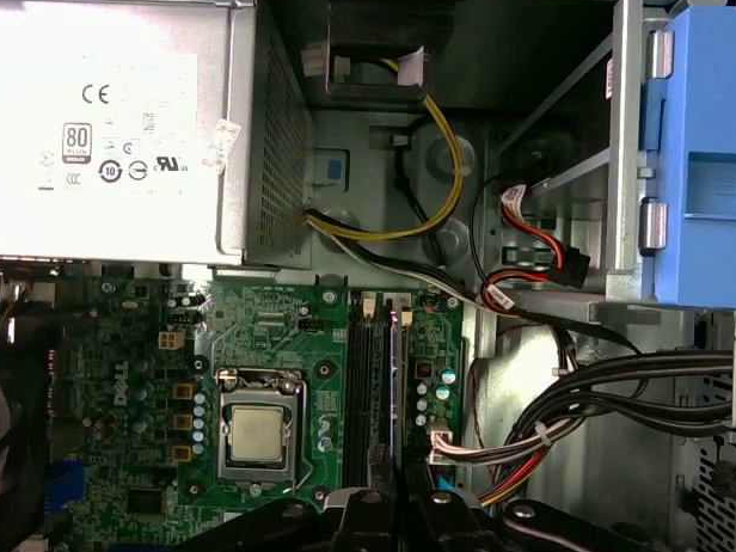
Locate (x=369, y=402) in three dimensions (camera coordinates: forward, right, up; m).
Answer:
(0.274, 0.001, -0.073)

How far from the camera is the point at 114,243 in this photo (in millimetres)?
139

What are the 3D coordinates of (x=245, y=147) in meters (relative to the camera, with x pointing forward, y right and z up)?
(0.139, -0.036, 0.038)

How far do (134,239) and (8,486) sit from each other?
0.530ft

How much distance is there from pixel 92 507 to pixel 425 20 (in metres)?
0.314

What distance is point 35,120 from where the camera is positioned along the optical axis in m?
0.139

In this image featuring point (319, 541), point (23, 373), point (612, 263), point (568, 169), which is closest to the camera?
point (319, 541)

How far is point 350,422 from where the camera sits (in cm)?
27.5

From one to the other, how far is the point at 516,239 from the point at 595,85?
13.2 cm

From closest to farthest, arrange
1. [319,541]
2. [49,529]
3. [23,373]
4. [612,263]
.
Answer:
[319,541], [612,263], [23,373], [49,529]

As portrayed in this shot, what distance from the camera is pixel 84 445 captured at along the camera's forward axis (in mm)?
279

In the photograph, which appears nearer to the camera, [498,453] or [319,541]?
[319,541]

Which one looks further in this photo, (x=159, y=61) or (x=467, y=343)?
(x=467, y=343)

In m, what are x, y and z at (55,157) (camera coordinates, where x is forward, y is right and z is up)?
(0.139, -0.092, 0.035)

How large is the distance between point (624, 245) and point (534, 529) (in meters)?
0.079

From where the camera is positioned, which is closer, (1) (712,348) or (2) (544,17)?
(2) (544,17)

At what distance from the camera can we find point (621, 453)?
0.977 ft

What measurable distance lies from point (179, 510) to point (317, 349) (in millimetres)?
127

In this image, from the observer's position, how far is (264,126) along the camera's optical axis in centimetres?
15.6

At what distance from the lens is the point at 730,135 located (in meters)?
0.126

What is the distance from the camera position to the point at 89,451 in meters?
0.279

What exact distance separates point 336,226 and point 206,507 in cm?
18.4

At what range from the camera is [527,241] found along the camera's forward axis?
0.284 metres
